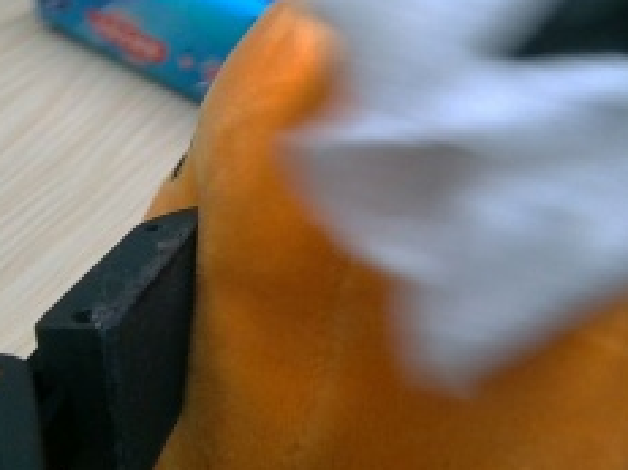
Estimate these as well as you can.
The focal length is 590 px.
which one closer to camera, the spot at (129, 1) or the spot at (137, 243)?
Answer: spot at (137, 243)
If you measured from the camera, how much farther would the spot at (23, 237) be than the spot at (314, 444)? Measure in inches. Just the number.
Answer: 6.6
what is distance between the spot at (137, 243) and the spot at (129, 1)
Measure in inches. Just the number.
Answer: 9.7
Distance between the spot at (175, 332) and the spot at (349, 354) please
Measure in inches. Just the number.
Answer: 0.9
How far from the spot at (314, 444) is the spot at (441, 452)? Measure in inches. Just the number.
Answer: 0.6
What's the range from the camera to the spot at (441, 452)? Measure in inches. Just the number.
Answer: 2.7
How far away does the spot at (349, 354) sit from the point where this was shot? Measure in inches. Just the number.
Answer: 2.8
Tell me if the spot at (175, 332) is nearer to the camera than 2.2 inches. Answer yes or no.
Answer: no
